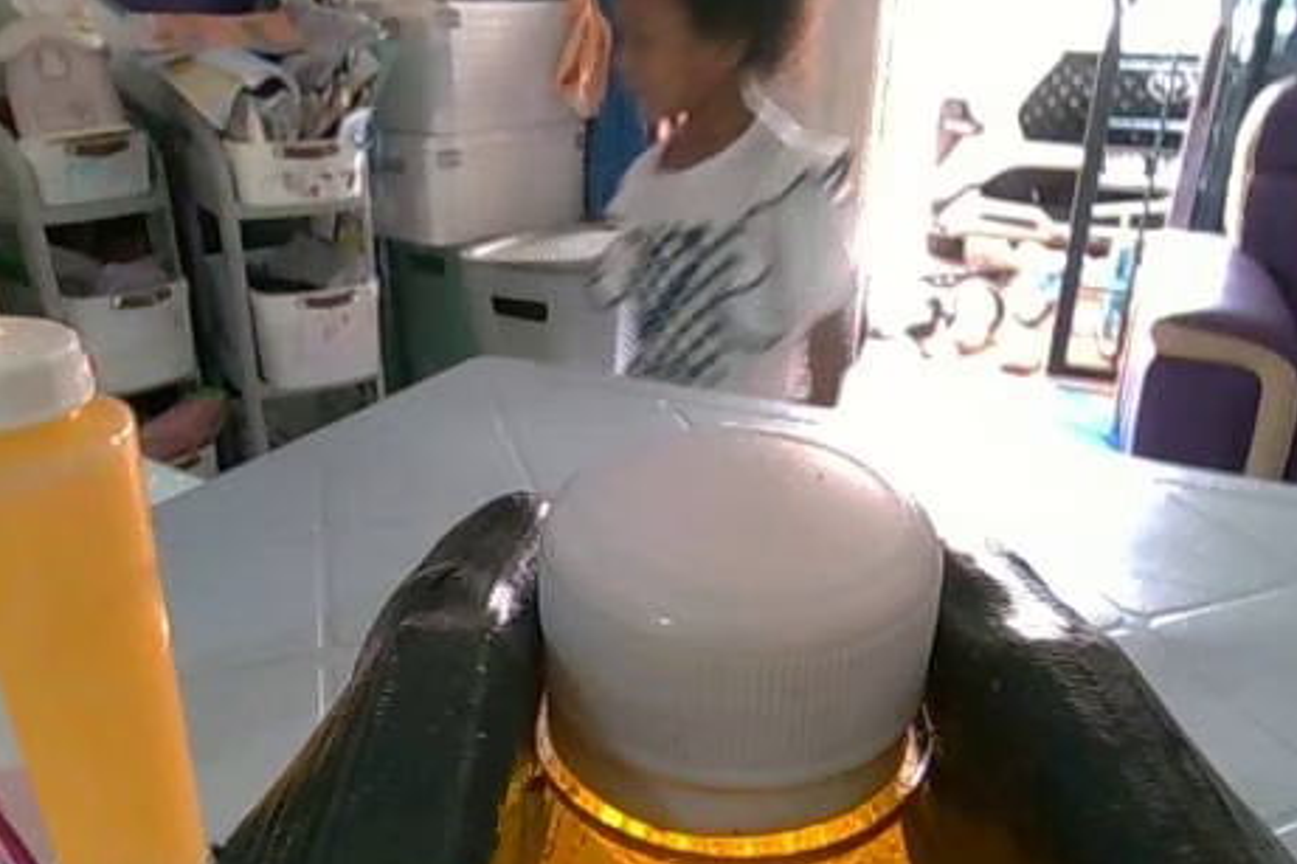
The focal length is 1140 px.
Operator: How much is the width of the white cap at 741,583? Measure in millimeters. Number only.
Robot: 26
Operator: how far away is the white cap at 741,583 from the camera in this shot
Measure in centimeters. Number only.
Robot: 7.3
